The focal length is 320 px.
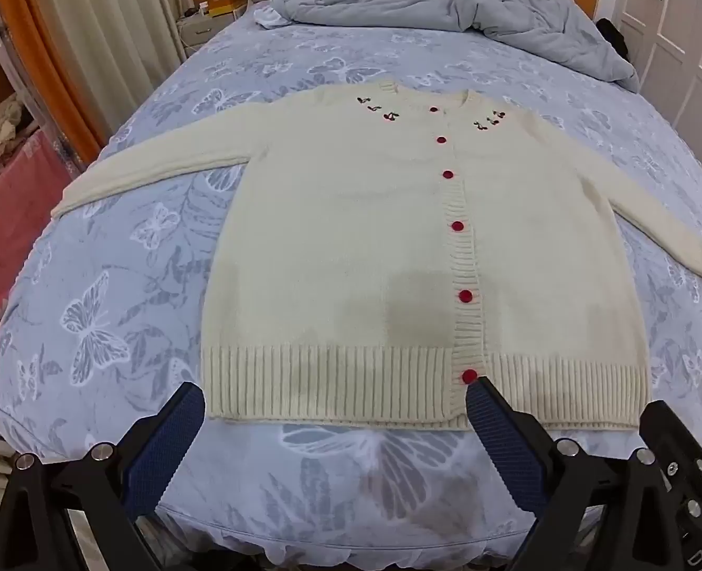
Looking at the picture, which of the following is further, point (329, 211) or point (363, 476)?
point (329, 211)

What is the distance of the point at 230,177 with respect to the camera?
0.39 meters

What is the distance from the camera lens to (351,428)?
0.24m

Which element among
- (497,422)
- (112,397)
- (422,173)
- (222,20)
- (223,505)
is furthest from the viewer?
(222,20)

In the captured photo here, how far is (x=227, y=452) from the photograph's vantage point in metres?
0.23

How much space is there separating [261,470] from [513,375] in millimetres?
225

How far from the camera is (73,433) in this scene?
21.7 cm

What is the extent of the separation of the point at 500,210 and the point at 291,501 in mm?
361

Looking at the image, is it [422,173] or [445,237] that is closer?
[445,237]

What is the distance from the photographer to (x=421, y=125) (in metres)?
0.44

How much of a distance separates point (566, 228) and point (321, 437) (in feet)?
1.18

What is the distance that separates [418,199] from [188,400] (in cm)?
31.5

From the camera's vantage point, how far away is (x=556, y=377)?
246 mm

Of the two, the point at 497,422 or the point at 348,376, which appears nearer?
the point at 497,422

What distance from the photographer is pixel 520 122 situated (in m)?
0.47

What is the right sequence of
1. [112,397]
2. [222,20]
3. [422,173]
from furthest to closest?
[222,20], [422,173], [112,397]

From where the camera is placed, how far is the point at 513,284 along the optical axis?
0.954 feet

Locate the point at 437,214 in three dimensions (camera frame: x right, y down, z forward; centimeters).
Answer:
(9.3, -7.6, 33.3)

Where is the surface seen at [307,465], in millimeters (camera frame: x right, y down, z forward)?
(-32, 141, 224)

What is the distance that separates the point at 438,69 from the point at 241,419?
2.415 ft

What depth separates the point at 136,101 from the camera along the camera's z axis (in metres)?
1.14

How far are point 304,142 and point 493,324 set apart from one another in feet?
1.10

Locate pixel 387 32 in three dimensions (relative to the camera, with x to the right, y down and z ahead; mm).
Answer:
(119, -740, 735)
